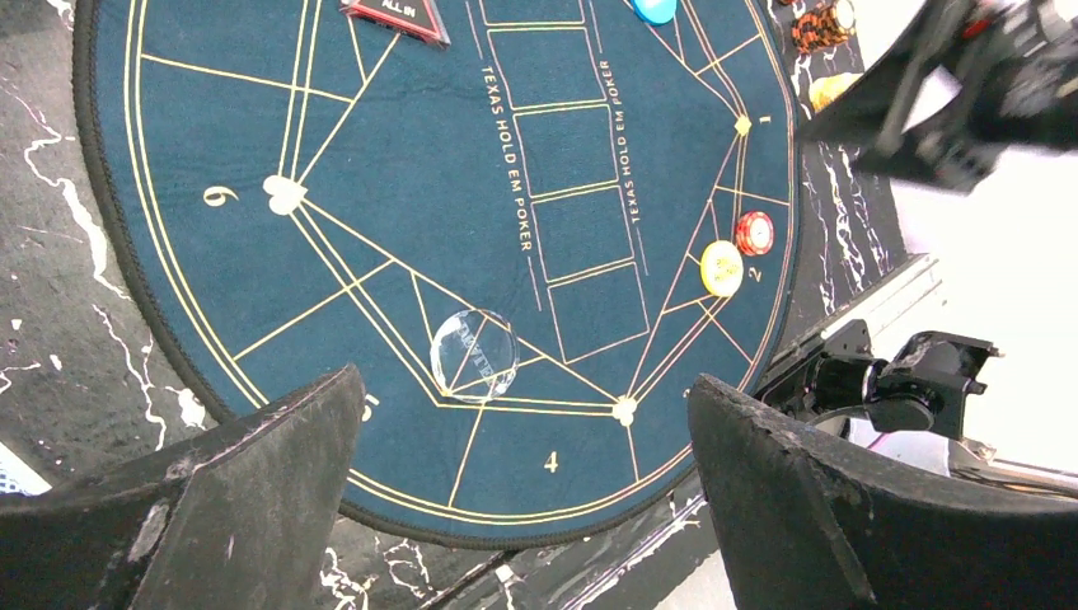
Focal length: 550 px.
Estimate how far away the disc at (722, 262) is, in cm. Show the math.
Actual size: about 5.1 cm
Opposite edges: (722, 240), (722, 296)
Size in pixels = 296 - 240 = 56 px
Distance from the camera = focal length * actual size / size in pixels = 550 * 5.1 / 56 = 50.1 cm
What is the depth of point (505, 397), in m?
0.391
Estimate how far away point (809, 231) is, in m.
0.579
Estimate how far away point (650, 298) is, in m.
0.460
